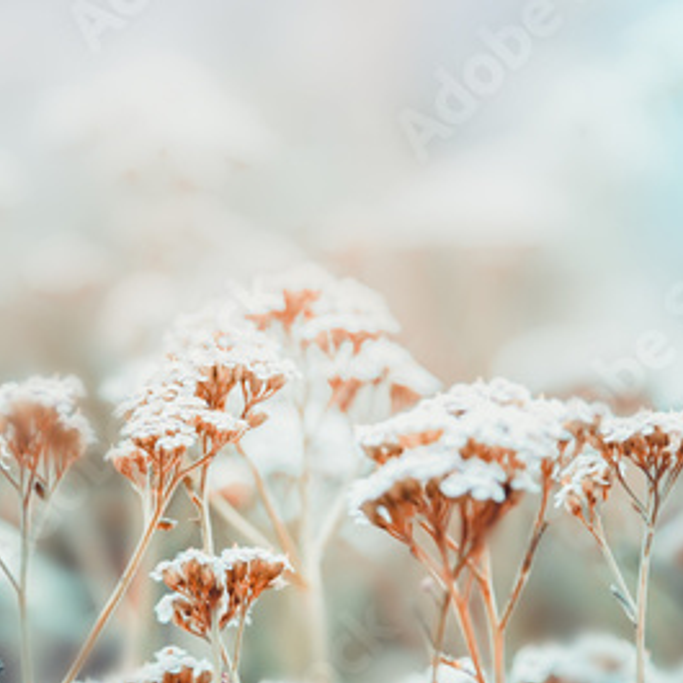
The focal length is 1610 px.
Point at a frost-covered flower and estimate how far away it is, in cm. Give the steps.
Pixel: (460, 460)
Edge pixels: (354, 501), (563, 416)
Size in pixels = √((563 − 354)² + (501 − 416)²) = 226 px
True size ≈ 5.1 cm
Distance from the camera = focal length × true size / size in pixels = 1610 × 5.1 / 226 = 36.3 cm
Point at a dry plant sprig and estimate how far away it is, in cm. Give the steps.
Pixel: (323, 395)
Edge pixels: (313, 668), (333, 277)
Size in pixels = √((333 − 313)² + (668 − 277)²) = 392 px
True size ≈ 11.4 cm
Distance from the camera = focal length × true size / size in pixels = 1610 × 11.4 / 392 = 46.8 cm
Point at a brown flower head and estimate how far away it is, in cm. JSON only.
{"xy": [32, 429], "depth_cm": 39.5}
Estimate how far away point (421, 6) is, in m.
0.55
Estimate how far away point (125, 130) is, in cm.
52.5
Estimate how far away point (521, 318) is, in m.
0.56
